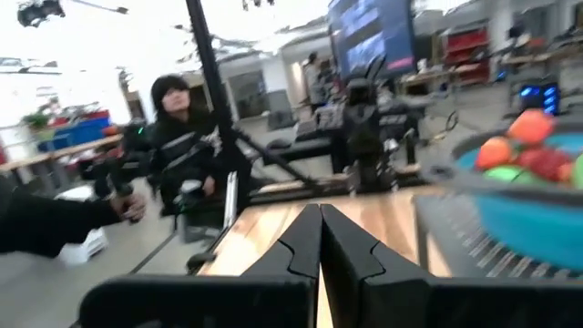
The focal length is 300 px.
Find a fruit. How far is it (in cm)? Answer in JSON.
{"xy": [526, 128], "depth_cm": 26.7}
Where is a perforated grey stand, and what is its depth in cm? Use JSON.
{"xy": [455, 239], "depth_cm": 28.7}
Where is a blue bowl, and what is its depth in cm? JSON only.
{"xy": [547, 214], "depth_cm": 19.2}
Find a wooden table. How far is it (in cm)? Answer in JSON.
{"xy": [260, 228], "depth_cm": 71.4}
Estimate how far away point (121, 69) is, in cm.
443.7
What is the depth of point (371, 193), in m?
0.78
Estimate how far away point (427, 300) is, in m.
0.04
